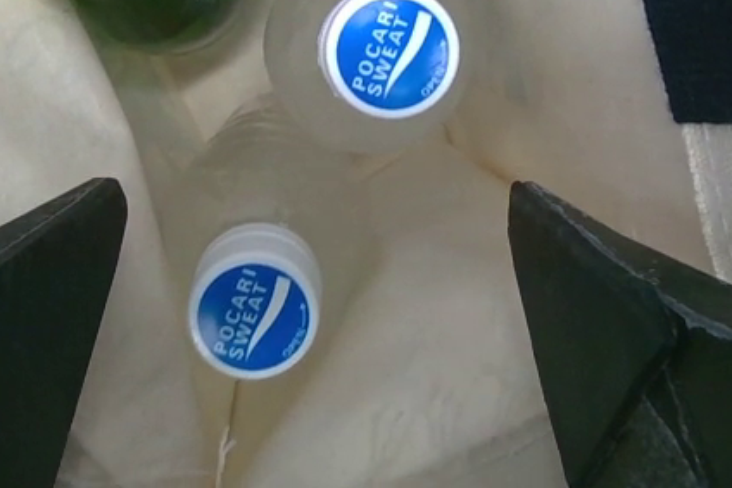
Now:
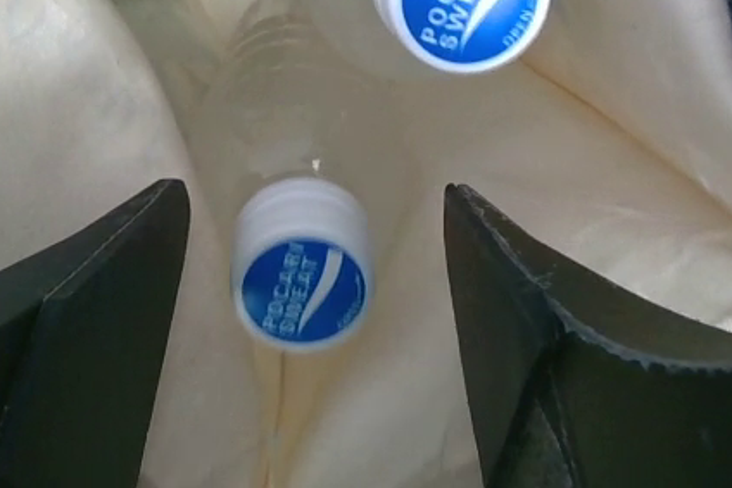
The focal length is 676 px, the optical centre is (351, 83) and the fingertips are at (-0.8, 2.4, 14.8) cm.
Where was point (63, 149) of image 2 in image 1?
[55, 161]
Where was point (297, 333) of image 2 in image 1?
[245, 358]
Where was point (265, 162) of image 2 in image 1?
[231, 214]
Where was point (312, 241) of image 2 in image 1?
[263, 267]
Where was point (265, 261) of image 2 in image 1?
[218, 286]
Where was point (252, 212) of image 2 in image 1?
[213, 249]
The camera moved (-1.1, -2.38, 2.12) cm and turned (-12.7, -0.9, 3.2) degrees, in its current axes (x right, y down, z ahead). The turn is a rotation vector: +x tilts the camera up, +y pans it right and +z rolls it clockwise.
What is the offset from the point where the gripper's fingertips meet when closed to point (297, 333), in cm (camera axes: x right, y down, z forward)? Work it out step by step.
In image 1: (245, 358)
Lens distortion: small
With the camera's turn undone = (245, 358) rotated by (12.7, 0.9, -3.2) degrees = (273, 200)
Disparity in y = 200 - 333 = -133 px
Pixels from centre = 200 - 83 = 117 px
Depth = (focal length · move down - pixels from centre · move ahead) / disparity = (676 · (-2.38) - 117 · 2.12) / (-133) = (-1608.88 - 248.04) / (-133) = -1856.92 / (-133) = 14.0 cm
Right of the camera = (x - centre x) · depth / focal length = (297 - 351) · 14.0 / 676 = -1.1 cm
Down from the camera = (y - centre y) · depth / focal length = (333 - 83) · 14.0 / 676 = 5.2 cm
From the fingertips = (right, down, depth) - fingertips = (-1.1, 5.2, 14.0) - (-0.8, 2.4, 14.8) = (-0.3, 2.8, -0.8) cm
Between the fingers? maybe
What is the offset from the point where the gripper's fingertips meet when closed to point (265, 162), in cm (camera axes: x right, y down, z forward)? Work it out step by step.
In image 1: (231, 214)
Lens distortion: small
With the camera's turn undone = (231, 214) rotated by (12.7, 0.9, -3.2) degrees = (247, 69)
Disparity in y = 69 - 162 = -93 px
Pixels from centre = 69 - 83 = -14 px
Depth = (focal length · move down - pixels from centre · move ahead) / disparity = (676 · (-2.38) - (-14) · 2.12) / (-93) = (-1608.88 - (-29.68)) / (-93) = -1579.2 / (-93) = 17.0 cm
Right of the camera = (x - centre x) · depth / focal length = (265 - 351) · 17.0 / 676 = -2.2 cm
Down from the camera = (y - centre y) · depth / focal length = (162 - 83) · 17.0 / 676 = 2.0 cm
From the fingertips = (right, down, depth) - fingertips = (-2.2, 2.0, 17.0) - (-0.8, 2.4, 14.8) = (-1.4, -0.4, 2.2) cm
Between the fingers? no
